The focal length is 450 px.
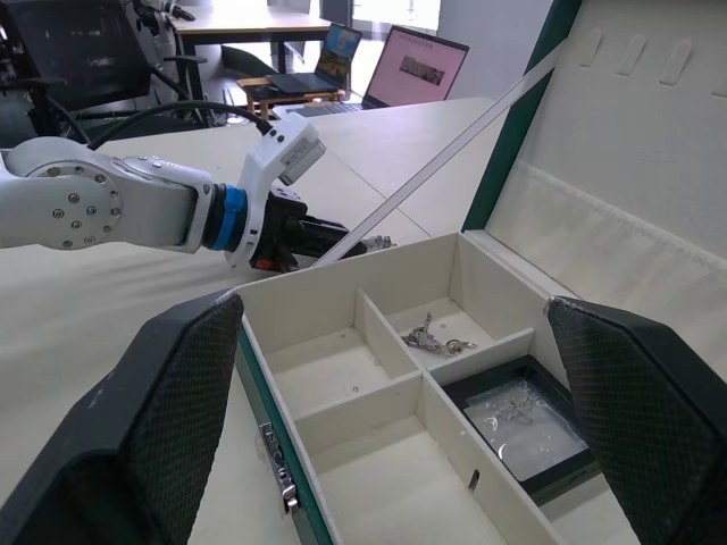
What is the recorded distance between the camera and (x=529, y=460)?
0.726 feet

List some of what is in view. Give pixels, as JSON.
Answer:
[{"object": "silver chain", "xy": [431, 336]}]

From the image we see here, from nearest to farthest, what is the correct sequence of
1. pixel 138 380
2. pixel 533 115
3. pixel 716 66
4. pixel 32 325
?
pixel 138 380 < pixel 716 66 < pixel 533 115 < pixel 32 325

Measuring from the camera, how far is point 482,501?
0.211 m

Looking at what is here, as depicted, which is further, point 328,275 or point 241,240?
point 241,240

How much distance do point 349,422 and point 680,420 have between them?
185mm

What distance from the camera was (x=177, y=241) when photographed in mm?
320

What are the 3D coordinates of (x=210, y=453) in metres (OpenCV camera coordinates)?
(-0.027, 0.033, 0.080)

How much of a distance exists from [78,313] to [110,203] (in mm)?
101

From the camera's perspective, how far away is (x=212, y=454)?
8.1 centimetres

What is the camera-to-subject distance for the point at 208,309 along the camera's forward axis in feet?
0.270

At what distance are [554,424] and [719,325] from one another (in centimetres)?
9.1

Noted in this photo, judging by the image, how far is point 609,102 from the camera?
23.9 cm

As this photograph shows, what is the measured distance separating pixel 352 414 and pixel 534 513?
0.305 ft

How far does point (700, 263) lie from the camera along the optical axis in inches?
8.12

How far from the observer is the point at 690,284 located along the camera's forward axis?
0.690 feet

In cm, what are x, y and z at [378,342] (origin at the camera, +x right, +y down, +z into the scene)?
(1.1, 4.5, 28.3)
